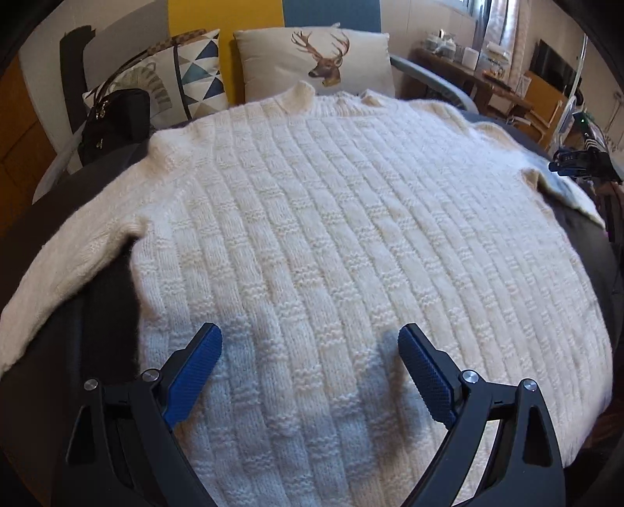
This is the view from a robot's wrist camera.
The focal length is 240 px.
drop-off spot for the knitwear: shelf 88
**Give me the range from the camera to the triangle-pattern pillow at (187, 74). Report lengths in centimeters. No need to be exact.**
46

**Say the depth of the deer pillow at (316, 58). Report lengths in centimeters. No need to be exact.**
51

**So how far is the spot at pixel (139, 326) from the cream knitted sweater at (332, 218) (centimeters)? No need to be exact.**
14

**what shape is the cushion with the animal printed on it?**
it's roughly rectangular.

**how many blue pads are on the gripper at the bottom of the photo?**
two

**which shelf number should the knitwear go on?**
it should go on shelf 88.

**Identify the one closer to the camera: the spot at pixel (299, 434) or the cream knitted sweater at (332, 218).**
spot at pixel (299, 434)

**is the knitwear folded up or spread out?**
spread out flat

